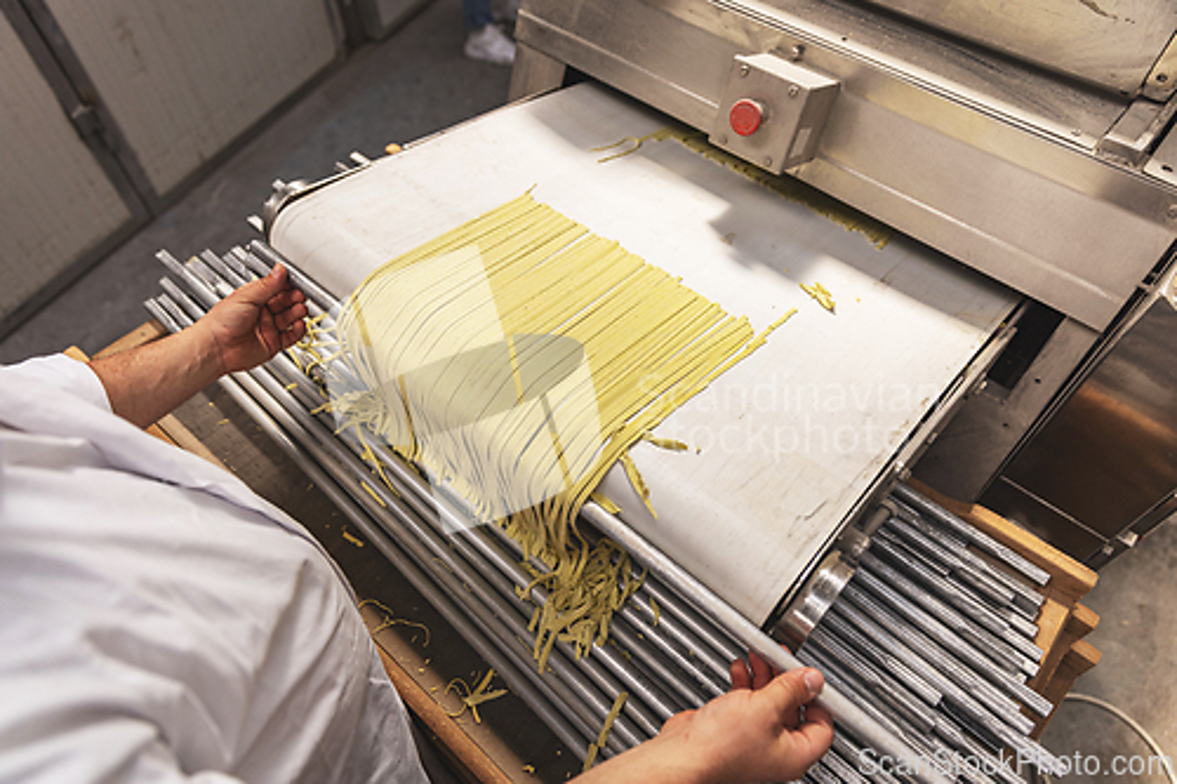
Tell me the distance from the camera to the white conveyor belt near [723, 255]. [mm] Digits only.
807

